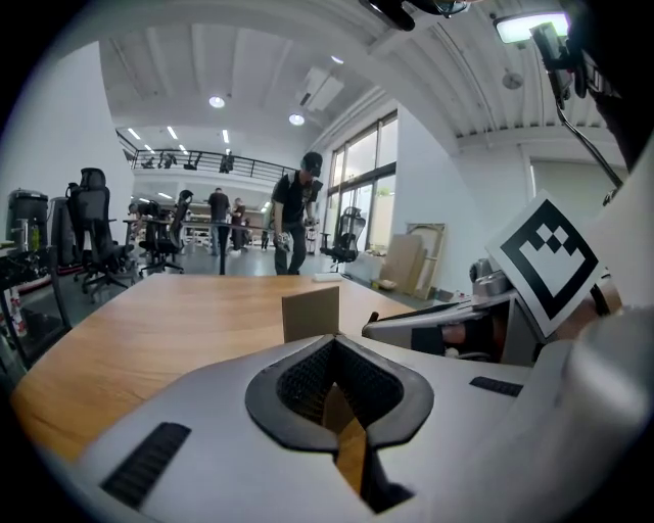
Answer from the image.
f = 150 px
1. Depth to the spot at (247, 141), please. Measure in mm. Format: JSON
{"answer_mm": 4820}
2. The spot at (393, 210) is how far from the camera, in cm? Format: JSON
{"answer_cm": 298.1}
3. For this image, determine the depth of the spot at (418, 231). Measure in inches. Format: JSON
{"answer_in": 97.4}
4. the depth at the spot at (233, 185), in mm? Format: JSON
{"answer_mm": 4967}
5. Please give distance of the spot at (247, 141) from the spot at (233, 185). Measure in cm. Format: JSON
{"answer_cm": 194.4}
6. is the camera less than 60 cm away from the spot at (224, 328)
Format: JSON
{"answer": true}
